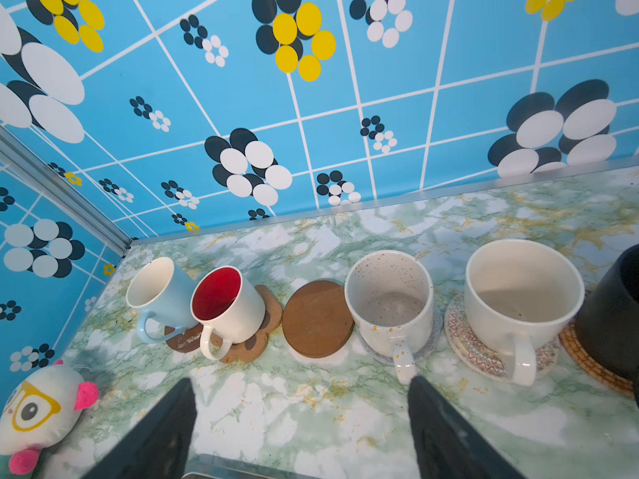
The TCP must translate sideways to align with the speckled cream cup at pixel (388, 289), by 0.13 metres right.
In the left-right direction, the tan rattan coaster at pixel (607, 377) is displaced from the claw by 0.30 metres right.
For the fingertips to be even with the speckled cream cup at pixel (388, 289), the arm must advance 0.24 metres.
